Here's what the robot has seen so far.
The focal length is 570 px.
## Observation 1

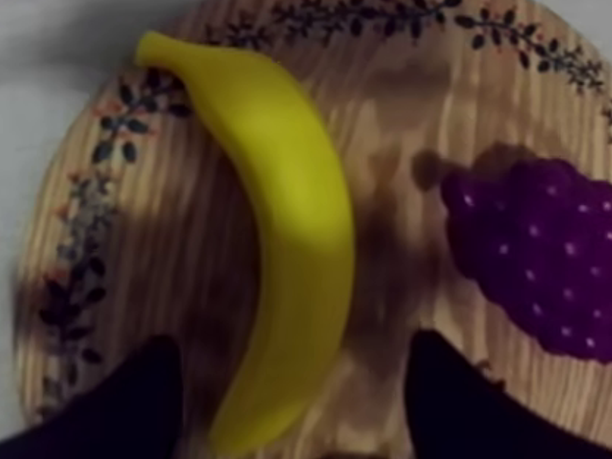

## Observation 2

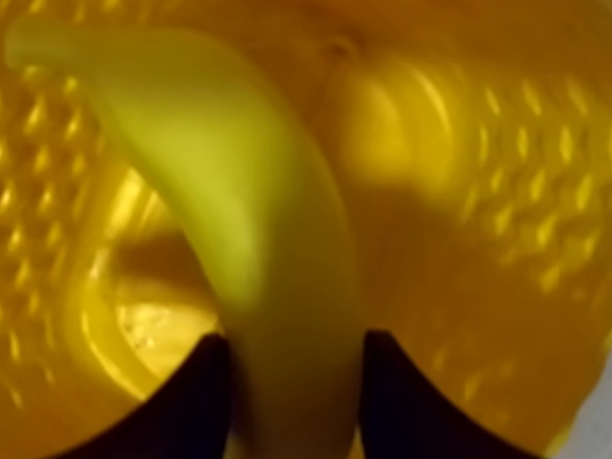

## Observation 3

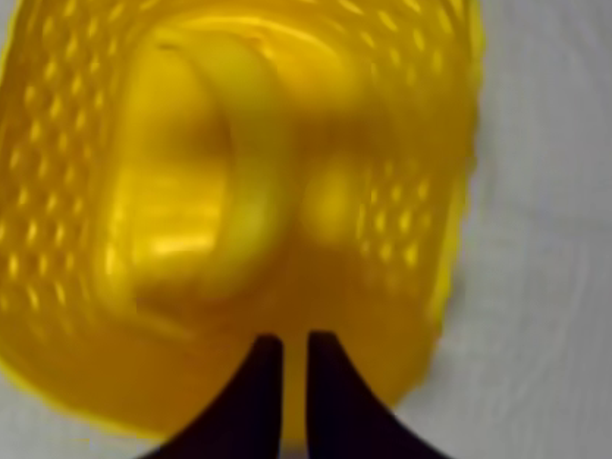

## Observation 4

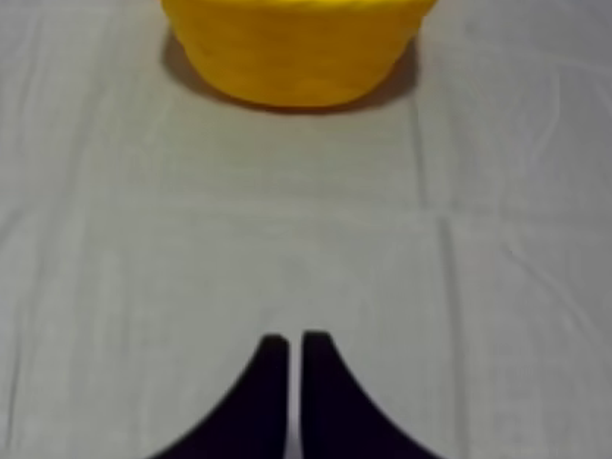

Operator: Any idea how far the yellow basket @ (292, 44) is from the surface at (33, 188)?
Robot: 18 centimeters
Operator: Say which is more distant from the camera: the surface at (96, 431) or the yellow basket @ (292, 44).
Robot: the yellow basket @ (292, 44)
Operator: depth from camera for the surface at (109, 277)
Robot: 30 centimeters
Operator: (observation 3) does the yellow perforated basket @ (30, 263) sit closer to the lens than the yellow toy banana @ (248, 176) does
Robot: yes
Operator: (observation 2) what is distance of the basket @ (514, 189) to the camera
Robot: 19 centimeters
